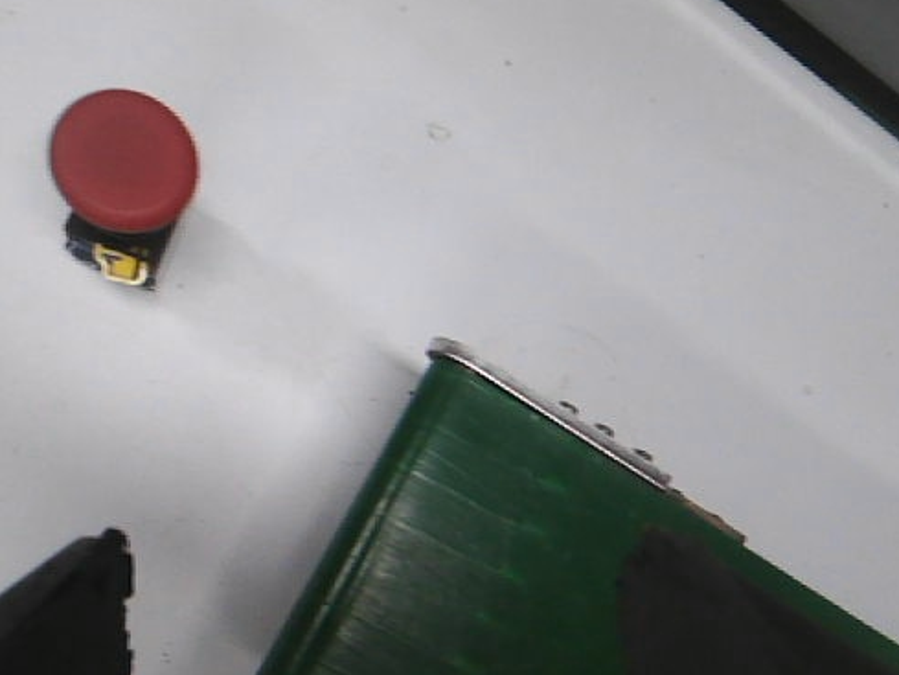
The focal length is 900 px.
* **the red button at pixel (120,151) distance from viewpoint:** 23.9 centimetres.
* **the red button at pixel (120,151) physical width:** 3.7 centimetres.
